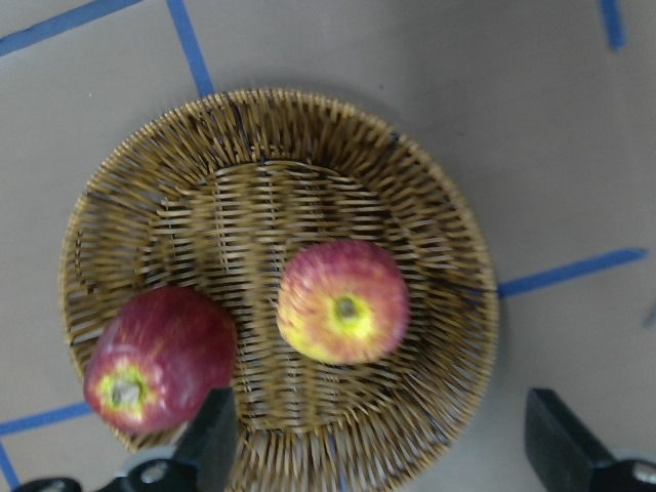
If I drew a straight line from the surface at [261, 126] to the dark apple near [160, 359], how long would it be?
I get 0.123 m.
Estimate the distance that separates the basket near [429, 194] and the surface at [201, 110].
About 0.123 m apart.
The dark apple near [160, 359] vs the surface at [259, 85], which is nearer the lens?
It looks like the dark apple near [160, 359] is nearer.
Please give distance of the surface at [84, 277] from the surface at [595, 444].
About 0.255 m, straight-line.
Estimate how far from the lens the basket near [429, 194] is.
Approximately 0.248 m.
For this image, determine the depth of the surface at [71, 386].
About 0.303 m from the camera.
